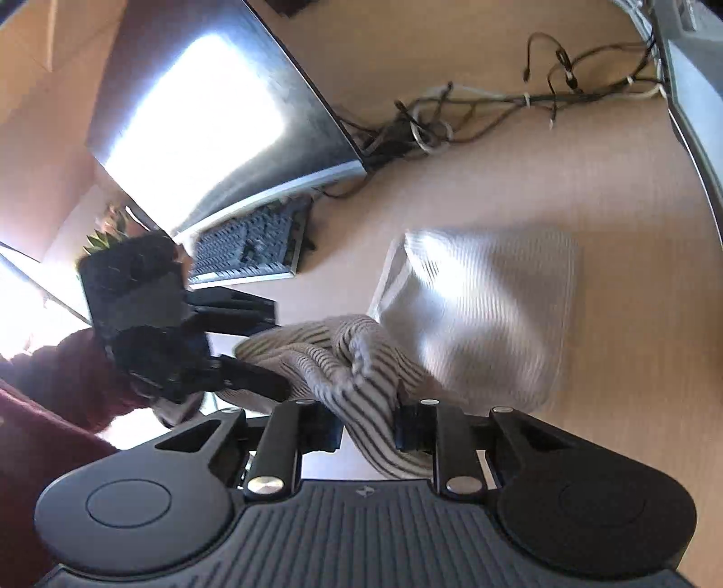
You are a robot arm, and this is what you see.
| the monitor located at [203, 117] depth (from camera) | 38.2 cm. |
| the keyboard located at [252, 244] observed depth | 56.8 cm. |
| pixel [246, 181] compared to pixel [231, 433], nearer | Pixel [231, 433]. |
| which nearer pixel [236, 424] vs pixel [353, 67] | Pixel [236, 424]. |
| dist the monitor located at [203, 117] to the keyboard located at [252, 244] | 24.7 cm. |
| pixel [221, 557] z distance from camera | 3.4 cm. |
